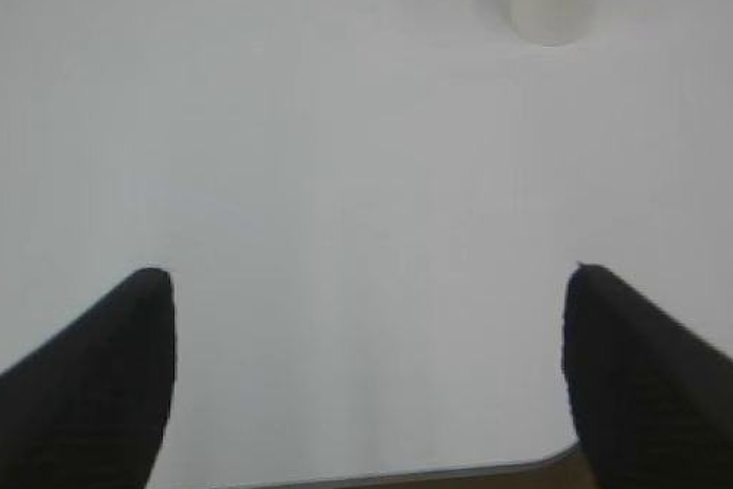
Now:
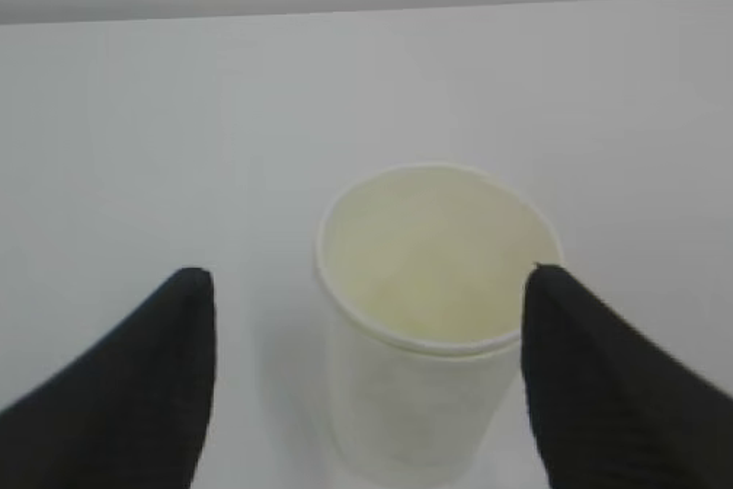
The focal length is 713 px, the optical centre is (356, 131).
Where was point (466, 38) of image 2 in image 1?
out of view
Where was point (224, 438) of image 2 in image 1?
[462, 19]
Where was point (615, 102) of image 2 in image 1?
out of view
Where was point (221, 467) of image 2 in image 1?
[462, 29]
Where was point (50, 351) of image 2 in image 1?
out of view
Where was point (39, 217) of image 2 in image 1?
out of view
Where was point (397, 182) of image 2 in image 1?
out of view
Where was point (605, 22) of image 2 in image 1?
out of view
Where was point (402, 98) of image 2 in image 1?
out of view
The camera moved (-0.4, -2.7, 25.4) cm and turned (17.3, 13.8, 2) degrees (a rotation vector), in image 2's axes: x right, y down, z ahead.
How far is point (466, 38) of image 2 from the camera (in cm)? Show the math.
In image 1: out of view, so can't triangulate
Depth by eye ≈ 47.3 cm
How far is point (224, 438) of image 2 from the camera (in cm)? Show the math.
In image 1: (462, 19)
Lens distortion: small
Corrected for the turn = (462, 19) rotated by (-17.3, -13.8, -2) degrees = (288, 236)
Parallax in y = 236 − 438 = -202 px
Pixels from centre = 236 − 131 = 105 px
Depth = (focal length × move down − pixels from centre × move ahead) / parallax = (713 × (-2.7) − 105 × 25.4) / (-202) = (-1925.1 − 2667) / (-202) = -4592.1 / (-202) = 22.7 cm
